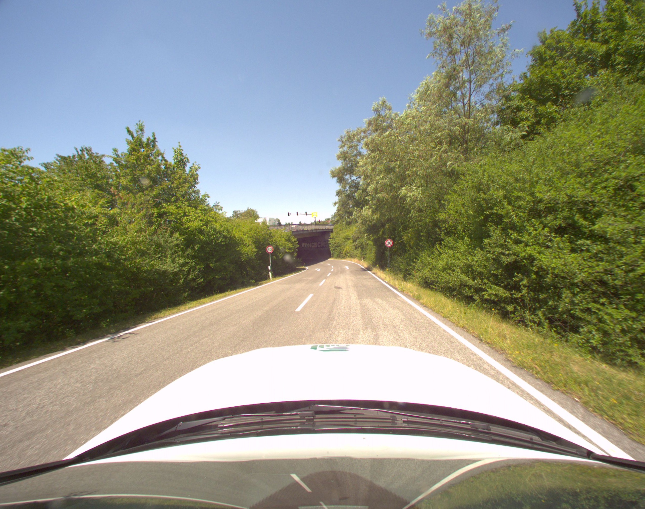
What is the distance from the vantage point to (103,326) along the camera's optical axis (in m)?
6.22

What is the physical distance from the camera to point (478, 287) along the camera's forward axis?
6.24m

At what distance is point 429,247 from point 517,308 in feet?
16.1

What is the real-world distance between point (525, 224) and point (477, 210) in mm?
1655

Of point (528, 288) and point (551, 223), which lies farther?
point (528, 288)

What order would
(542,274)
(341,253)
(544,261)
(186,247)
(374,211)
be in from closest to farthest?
(544,261), (542,274), (186,247), (374,211), (341,253)

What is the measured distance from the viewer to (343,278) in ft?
52.7

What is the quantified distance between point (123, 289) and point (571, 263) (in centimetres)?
1115

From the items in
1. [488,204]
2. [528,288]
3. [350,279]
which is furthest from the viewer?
[350,279]

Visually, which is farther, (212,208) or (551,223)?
(212,208)

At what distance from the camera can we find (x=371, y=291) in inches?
388

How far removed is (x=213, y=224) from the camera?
12281 mm

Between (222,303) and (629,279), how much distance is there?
371 inches

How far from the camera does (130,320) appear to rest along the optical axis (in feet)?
21.5

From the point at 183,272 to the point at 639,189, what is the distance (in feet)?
41.7

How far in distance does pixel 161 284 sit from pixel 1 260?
13.3 feet

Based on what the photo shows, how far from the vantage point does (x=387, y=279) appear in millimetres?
13478

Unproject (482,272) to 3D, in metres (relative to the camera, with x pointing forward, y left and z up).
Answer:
(5.87, -3.78, -0.46)

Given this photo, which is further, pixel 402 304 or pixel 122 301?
pixel 122 301

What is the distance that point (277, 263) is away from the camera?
2294cm

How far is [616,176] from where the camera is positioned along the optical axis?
11.2 feet

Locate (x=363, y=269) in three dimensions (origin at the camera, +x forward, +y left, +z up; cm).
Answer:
(2310, -350, -158)

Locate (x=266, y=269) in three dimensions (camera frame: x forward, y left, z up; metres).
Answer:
(20.10, 5.08, -1.37)
